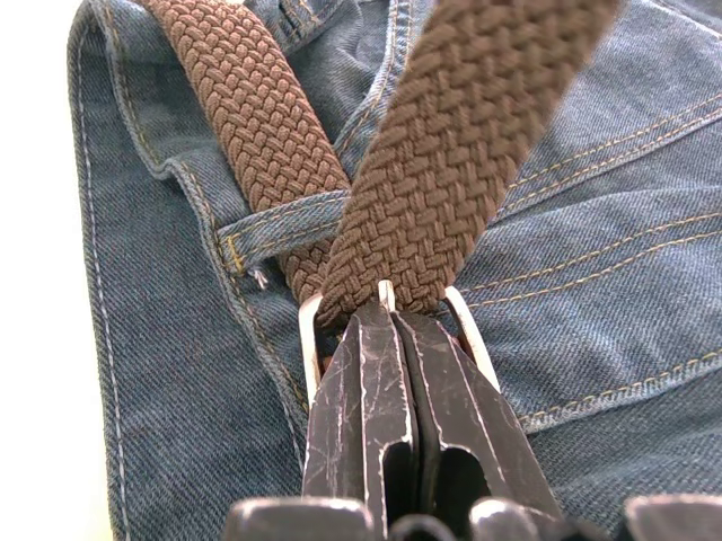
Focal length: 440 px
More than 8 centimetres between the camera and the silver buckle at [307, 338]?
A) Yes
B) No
A
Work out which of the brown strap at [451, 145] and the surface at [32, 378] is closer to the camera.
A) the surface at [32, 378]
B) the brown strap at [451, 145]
B
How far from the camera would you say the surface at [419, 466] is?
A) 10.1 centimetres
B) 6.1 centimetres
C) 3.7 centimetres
B
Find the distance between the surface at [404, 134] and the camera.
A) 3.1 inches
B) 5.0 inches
A
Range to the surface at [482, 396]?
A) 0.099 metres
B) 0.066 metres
B
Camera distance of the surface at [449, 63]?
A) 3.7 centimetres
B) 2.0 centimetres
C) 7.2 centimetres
C
